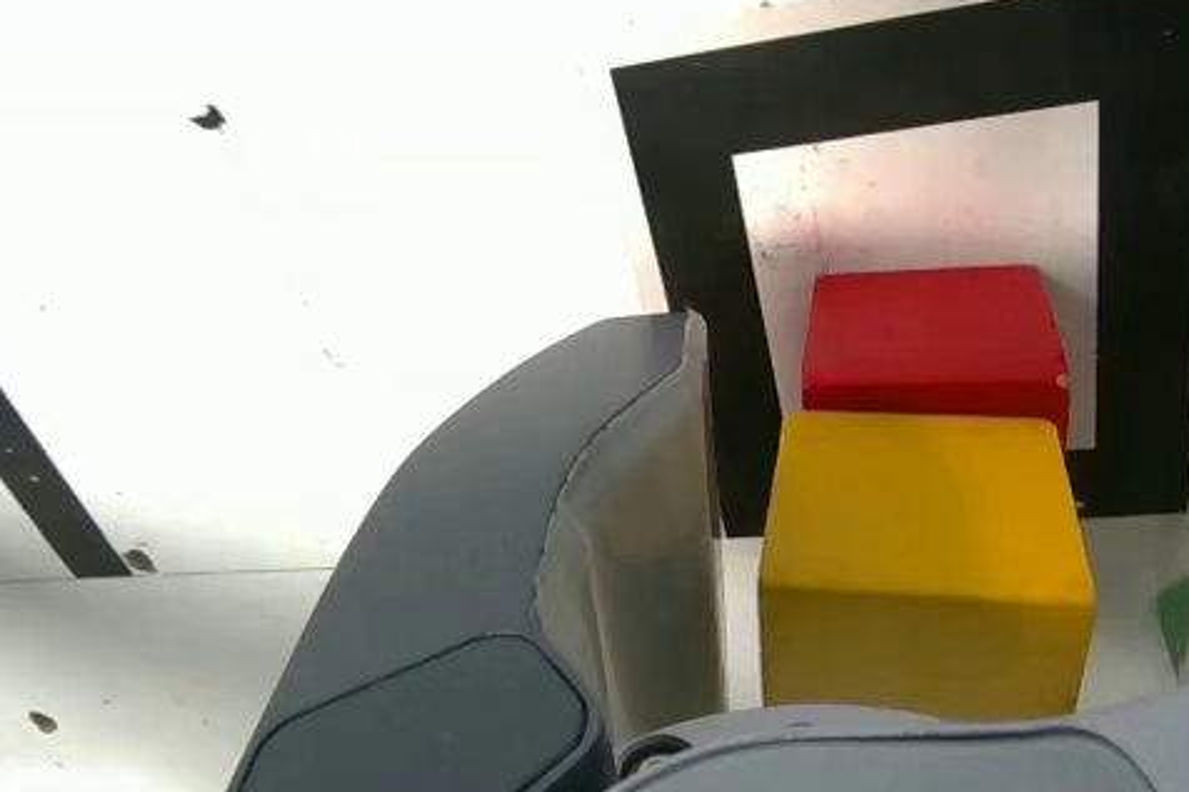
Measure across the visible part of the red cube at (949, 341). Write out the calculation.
Real span ~ 4.2 cm
Edges: (810, 320), (1067, 360)
Span in the image = sqrt((1067 - 810)**2 + (360 - 320)**2) = 260 px
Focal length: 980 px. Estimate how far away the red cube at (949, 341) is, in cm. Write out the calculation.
Distance = focal length * real span / span in the image = 980 * 4.2 / 260 = 15.8 cm
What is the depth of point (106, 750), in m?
0.324
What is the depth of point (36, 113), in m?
0.191
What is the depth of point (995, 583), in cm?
11.7
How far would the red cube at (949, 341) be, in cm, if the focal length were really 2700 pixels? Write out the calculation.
Distance = focal length * real span / span in the image = 2700 * 4.2 / 260 = 43.6 cm
